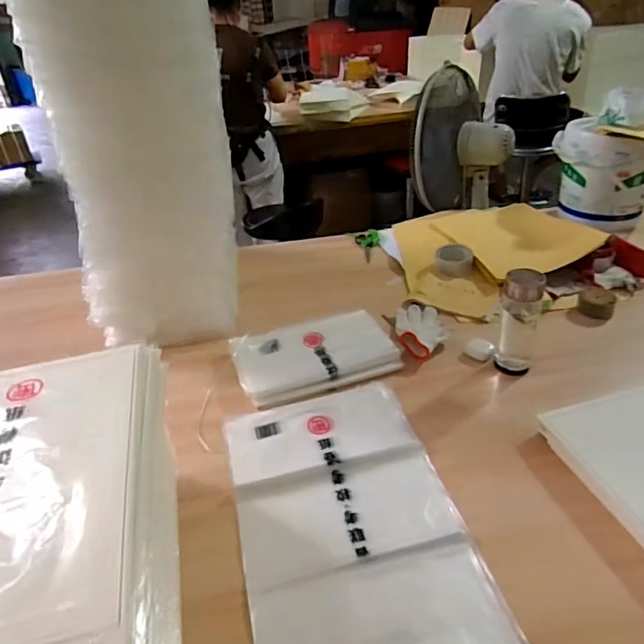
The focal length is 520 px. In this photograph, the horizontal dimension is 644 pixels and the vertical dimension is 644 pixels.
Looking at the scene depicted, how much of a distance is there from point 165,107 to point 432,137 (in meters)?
0.958

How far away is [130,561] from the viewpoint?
0.395m

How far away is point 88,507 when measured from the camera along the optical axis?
431 millimetres

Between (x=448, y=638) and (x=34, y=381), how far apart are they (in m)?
0.541

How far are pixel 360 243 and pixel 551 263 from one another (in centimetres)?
49.4

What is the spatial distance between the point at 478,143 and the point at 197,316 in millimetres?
971

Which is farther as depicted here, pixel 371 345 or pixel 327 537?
pixel 371 345

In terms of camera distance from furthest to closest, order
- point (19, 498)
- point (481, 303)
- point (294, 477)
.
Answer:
point (481, 303), point (294, 477), point (19, 498)

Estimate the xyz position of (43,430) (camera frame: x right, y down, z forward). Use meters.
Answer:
(-0.278, 0.108, 0.513)

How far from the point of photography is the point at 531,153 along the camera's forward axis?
97.16 inches

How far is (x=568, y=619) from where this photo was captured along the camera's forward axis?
0.567 metres

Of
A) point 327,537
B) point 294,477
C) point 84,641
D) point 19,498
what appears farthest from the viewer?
point 294,477

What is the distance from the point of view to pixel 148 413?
0.549 metres

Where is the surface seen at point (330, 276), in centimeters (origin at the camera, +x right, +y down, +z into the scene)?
(2.2, -11.4, 130.5)

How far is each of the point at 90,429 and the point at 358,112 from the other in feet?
7.834

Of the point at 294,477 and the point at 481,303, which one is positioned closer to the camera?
the point at 294,477

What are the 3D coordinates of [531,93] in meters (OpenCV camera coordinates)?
(0.930, -1.013, 2.287)

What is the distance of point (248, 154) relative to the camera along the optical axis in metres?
2.270

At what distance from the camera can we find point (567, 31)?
83.18 inches

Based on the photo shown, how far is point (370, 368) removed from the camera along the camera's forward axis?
93.9 cm

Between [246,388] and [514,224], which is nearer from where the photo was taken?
[246,388]

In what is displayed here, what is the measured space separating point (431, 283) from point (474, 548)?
2.109ft

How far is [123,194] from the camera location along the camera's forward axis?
0.885 meters
